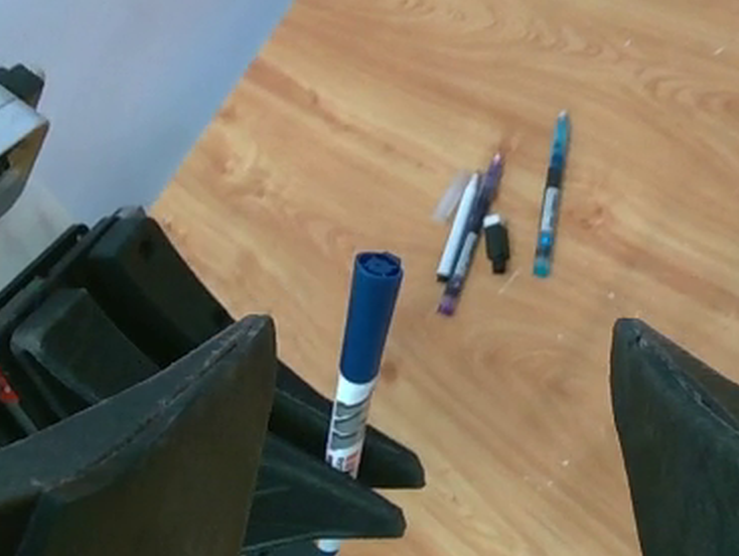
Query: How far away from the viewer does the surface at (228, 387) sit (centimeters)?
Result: 12 cm.
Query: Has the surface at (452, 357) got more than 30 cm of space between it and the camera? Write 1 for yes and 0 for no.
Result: 1
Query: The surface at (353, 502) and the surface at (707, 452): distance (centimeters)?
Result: 16 cm.
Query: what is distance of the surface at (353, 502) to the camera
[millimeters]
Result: 240 mm.
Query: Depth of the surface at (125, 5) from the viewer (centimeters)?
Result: 73 cm.
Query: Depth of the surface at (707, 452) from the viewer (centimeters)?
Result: 9 cm.
